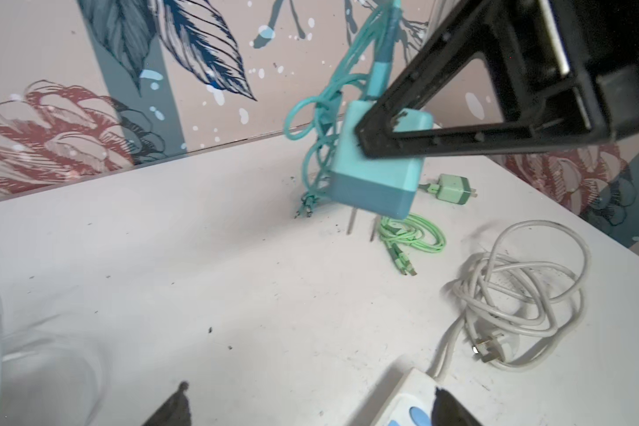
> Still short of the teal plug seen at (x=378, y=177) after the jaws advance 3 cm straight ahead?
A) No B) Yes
B)
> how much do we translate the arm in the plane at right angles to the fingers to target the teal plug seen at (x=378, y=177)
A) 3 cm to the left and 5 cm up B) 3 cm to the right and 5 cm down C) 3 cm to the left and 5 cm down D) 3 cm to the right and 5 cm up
D)
